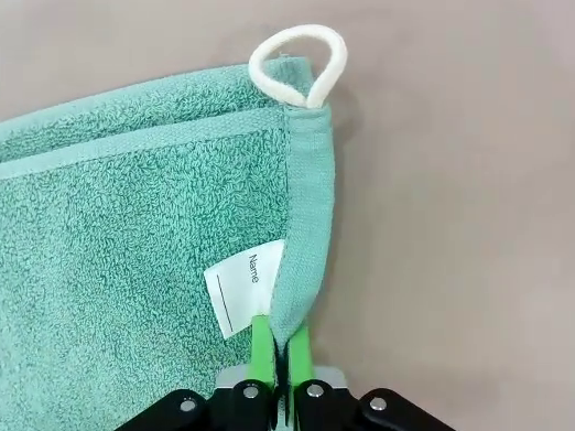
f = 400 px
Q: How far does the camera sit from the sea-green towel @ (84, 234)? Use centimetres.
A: 13.9 cm
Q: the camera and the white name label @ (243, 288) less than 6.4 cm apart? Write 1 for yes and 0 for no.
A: 0
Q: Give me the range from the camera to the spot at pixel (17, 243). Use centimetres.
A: 14.0 cm
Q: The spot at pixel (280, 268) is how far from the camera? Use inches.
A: 5.3 in
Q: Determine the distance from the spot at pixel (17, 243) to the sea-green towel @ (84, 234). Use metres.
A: 0.036 m
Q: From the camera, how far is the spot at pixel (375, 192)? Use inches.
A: 5.8 in
